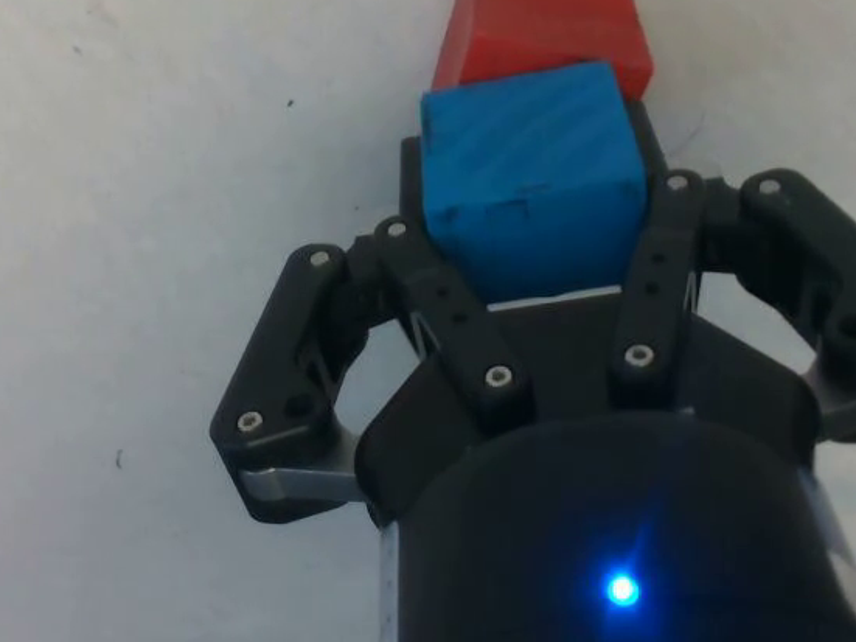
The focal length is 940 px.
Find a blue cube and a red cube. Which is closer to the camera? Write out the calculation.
Blue cube: pixel (527, 216), depth ≈ 19.4 cm
Red cube: pixel (527, 14), depth ≈ 25.0 cm
Comparison: 19.4 < 25.0
Closer to the camera: blue cube
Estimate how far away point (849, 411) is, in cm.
14.9
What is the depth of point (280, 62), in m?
0.300
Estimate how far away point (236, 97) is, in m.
0.310
